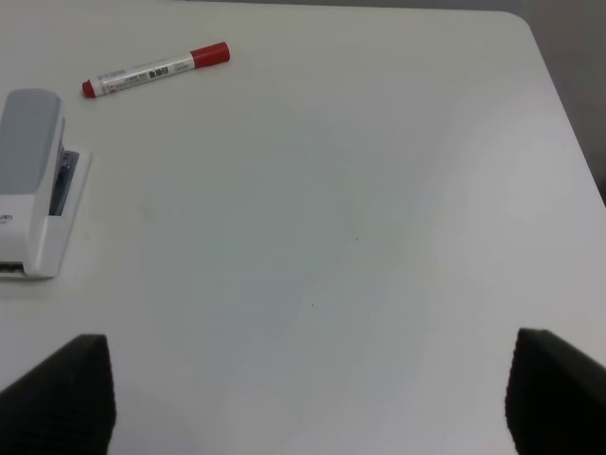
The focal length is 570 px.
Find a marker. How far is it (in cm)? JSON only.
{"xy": [156, 69], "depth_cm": 56.0}
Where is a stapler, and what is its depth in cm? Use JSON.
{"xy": [33, 179], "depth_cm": 38.9}
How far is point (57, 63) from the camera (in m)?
0.580
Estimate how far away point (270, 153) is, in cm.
51.5
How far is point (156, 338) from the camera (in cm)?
40.4
